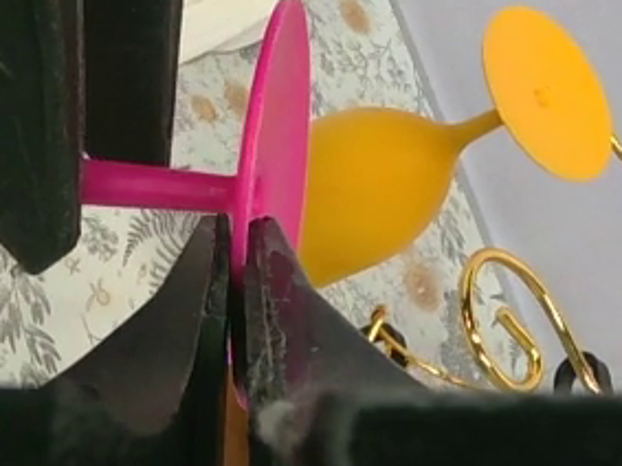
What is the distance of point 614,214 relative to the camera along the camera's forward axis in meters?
0.733

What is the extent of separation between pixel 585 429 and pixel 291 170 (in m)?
0.140

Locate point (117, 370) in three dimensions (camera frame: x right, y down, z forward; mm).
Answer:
(-19, 13, 83)

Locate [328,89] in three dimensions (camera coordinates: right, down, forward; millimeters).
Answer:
(14, -121, 713)

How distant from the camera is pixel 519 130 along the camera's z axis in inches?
12.74

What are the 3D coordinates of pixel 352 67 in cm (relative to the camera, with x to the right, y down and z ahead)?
(3.6, -14.6, 74.9)

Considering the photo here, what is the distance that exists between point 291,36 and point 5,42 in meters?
0.054

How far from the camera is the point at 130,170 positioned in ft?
0.519

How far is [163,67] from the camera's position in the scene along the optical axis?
0.568 feet

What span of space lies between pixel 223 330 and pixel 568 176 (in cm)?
25.7

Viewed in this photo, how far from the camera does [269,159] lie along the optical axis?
15.5 centimetres

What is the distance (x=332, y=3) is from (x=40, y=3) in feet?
2.191

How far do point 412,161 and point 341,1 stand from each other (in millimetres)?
433

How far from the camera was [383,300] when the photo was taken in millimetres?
659

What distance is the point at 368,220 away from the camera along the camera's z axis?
39.8 cm

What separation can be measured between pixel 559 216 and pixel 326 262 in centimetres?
40.5

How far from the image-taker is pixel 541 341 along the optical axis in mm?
779

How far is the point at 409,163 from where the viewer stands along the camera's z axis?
1.263 ft
